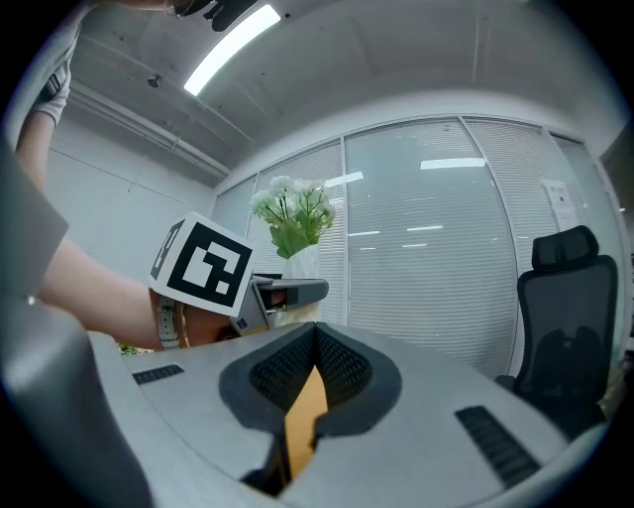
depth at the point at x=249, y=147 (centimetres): 197
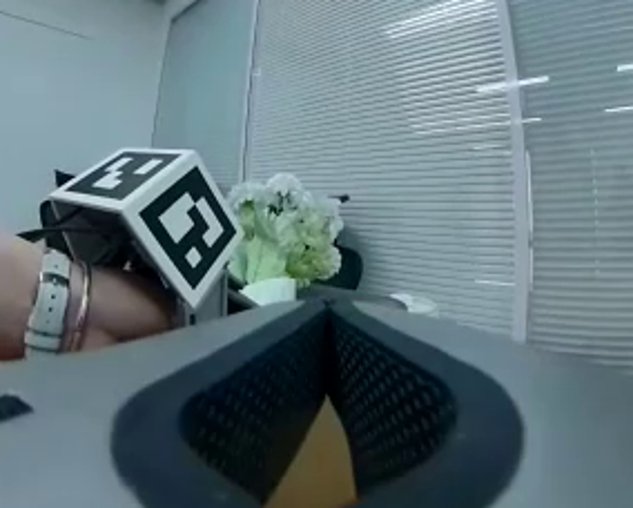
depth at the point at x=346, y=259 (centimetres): 87
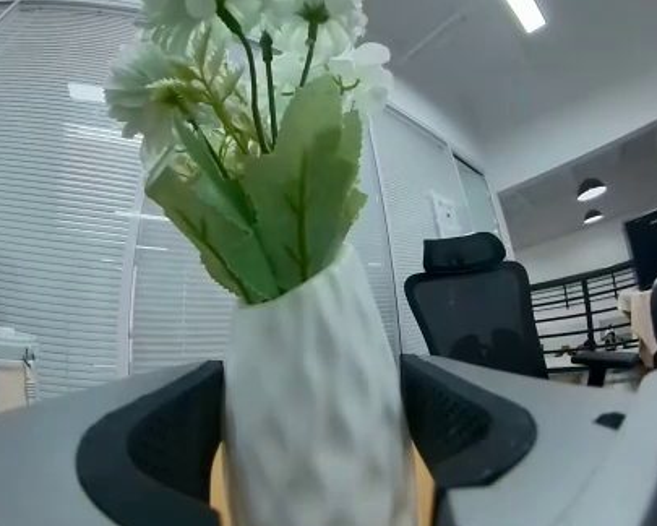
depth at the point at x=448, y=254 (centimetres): 93
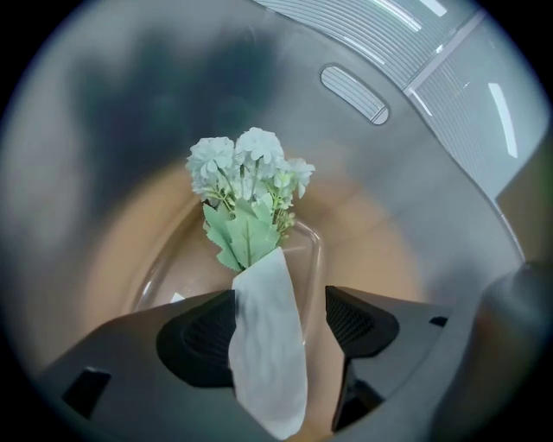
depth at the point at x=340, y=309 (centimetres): 7
